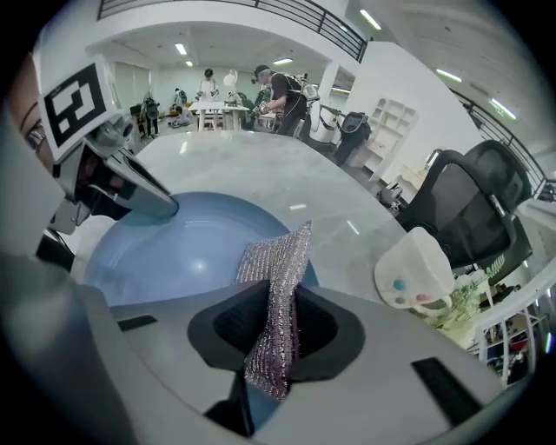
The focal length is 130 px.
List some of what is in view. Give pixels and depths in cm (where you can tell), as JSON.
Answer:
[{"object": "scrubber", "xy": [277, 286], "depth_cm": 9.2}, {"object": "black office chair", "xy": [469, 200]}, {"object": "plate", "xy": [166, 251], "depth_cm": 12.4}]

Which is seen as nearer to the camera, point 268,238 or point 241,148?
point 268,238

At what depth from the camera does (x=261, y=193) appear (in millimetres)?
242

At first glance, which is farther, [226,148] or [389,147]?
[389,147]

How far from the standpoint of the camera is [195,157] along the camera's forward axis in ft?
0.938

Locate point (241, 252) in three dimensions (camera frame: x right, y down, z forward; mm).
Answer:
(-45, 40, 148)

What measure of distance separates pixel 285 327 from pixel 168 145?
531mm

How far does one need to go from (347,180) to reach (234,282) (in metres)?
0.417

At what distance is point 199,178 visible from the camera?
23.3 cm

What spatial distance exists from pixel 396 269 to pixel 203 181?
1.121ft

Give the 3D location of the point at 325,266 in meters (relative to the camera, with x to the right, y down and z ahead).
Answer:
(0.062, 0.065, 0.168)

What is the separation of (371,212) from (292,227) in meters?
0.233

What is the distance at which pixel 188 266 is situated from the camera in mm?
124

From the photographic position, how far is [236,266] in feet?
0.453

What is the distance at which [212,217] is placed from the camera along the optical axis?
0.539 feet

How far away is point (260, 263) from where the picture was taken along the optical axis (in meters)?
0.126

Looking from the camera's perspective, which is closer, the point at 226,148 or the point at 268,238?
the point at 268,238

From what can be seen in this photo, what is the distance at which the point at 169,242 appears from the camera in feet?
0.432
